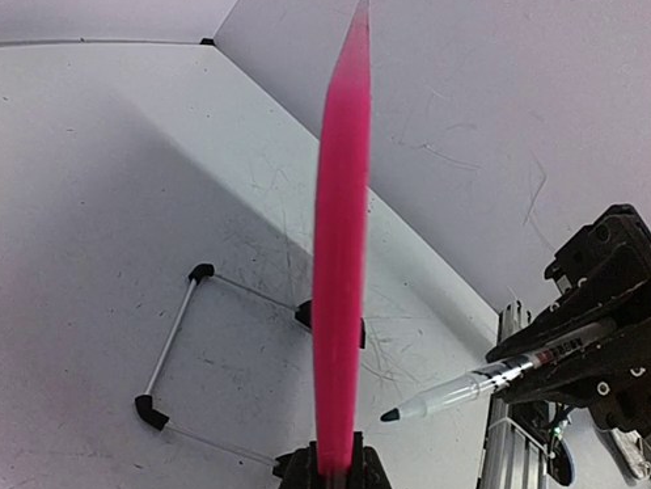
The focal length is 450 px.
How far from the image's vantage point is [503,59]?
2.053 ft

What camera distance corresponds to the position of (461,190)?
2.335 feet

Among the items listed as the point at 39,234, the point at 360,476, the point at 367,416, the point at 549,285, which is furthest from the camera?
the point at 549,285

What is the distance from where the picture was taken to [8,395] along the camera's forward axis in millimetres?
205

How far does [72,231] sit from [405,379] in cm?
34.9

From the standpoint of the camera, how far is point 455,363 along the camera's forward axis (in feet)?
1.754

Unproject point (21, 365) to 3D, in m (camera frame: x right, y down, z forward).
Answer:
(-0.185, 0.074, 0.223)

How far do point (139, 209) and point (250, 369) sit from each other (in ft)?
0.569

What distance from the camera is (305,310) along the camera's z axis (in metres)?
0.420

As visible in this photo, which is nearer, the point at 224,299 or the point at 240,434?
the point at 240,434

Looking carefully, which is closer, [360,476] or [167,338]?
[360,476]

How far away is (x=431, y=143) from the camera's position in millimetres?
712

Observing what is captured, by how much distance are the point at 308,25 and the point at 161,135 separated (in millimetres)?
408

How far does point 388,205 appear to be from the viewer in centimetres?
76.4

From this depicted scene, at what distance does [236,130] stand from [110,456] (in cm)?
46.7

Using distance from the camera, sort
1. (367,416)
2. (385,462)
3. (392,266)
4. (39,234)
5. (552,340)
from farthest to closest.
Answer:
(392,266) → (367,416) → (385,462) → (39,234) → (552,340)

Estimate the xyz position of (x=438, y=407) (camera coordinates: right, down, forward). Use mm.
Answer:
(35, 51, 131)

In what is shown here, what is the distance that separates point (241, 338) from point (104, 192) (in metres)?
0.178

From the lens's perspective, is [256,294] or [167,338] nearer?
[167,338]

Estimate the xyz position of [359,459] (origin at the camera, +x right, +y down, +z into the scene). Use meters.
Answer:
(0.007, 0.043, 0.082)

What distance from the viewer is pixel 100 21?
538 mm

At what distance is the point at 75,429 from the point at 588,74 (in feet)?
2.483

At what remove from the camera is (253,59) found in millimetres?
800
